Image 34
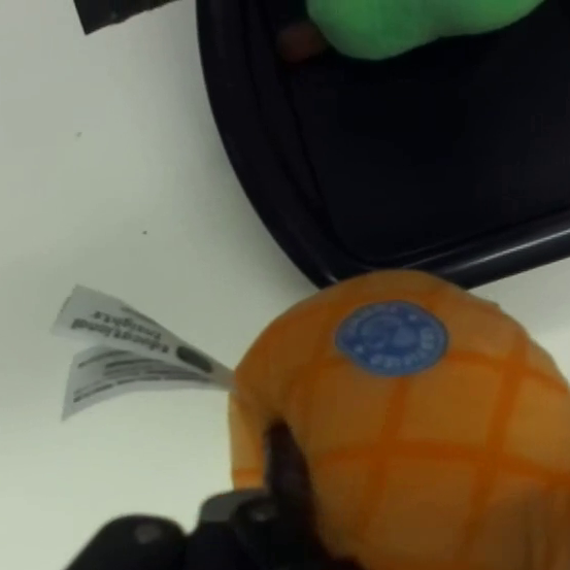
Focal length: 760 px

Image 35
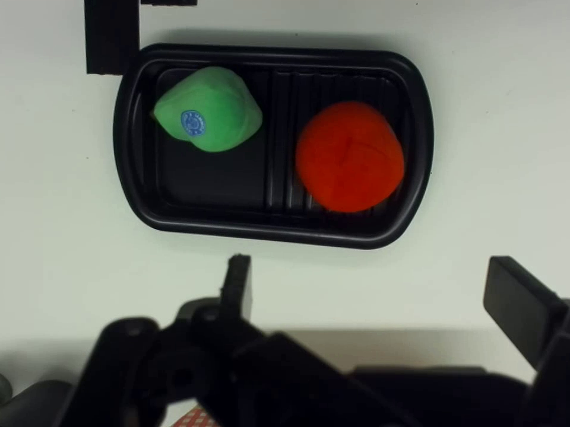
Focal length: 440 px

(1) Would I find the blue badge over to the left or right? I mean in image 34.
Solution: Right.
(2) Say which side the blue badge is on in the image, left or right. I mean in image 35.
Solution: Left.
